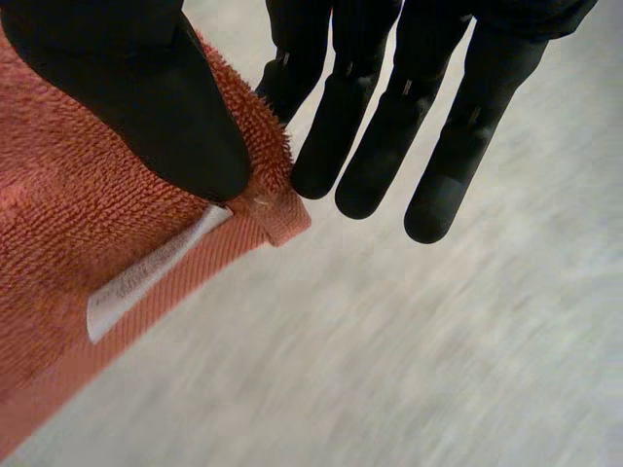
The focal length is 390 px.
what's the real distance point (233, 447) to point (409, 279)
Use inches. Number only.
10.2
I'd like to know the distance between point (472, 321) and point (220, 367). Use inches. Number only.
11.1
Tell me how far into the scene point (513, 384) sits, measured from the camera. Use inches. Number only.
16.4
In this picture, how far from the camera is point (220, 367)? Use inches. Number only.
16.1
